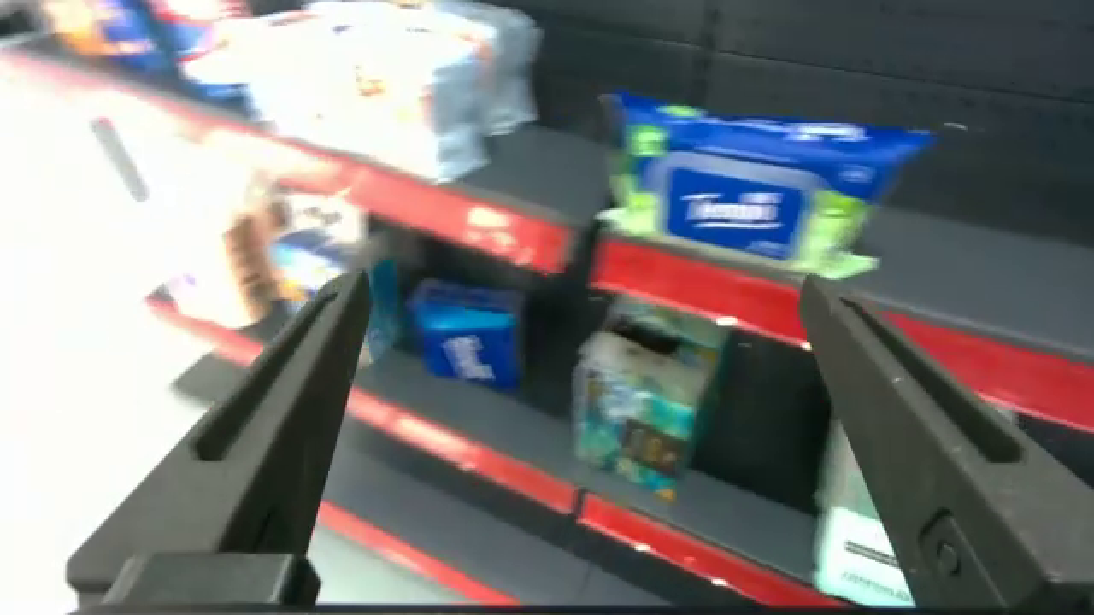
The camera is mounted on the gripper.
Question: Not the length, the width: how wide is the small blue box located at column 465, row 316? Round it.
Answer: approximately 16 cm

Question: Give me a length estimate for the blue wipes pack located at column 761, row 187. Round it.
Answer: approximately 18 cm

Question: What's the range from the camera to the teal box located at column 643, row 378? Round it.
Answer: approximately 62 cm

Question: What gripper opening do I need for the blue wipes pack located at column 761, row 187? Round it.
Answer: approximately 9 cm

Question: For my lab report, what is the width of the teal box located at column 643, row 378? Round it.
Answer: approximately 15 cm

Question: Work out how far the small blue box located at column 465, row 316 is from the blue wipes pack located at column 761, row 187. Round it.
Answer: approximately 51 cm

